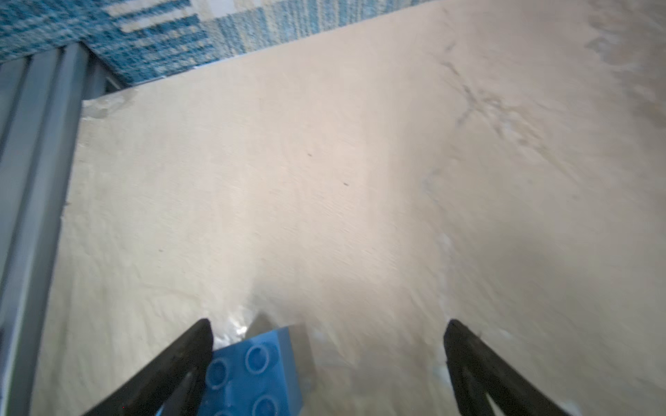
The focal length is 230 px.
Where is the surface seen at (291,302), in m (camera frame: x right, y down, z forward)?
(-0.018, 0.045, 0.116)

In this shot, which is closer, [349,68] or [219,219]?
[219,219]

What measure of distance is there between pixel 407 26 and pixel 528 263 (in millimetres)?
175

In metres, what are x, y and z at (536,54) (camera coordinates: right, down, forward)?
(0.144, -0.098, 0.162)

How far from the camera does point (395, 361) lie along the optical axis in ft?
0.340

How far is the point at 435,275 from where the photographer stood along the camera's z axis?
11.5 cm

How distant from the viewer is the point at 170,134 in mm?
161

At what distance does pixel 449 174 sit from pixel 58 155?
0.849ft

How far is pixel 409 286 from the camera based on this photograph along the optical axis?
4.51 inches

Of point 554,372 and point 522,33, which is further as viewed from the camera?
point 522,33

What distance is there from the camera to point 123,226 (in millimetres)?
138

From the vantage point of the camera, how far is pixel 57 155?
0.533 feet

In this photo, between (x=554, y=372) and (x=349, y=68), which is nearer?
(x=554, y=372)

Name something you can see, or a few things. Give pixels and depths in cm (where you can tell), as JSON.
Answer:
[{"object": "loose blue brick", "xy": [252, 371]}, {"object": "table", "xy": [360, 180], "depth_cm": 13.7}]

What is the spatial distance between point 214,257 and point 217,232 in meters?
0.013

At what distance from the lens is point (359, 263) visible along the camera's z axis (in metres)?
0.120

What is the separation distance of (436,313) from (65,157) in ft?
0.829

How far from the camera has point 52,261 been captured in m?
0.133
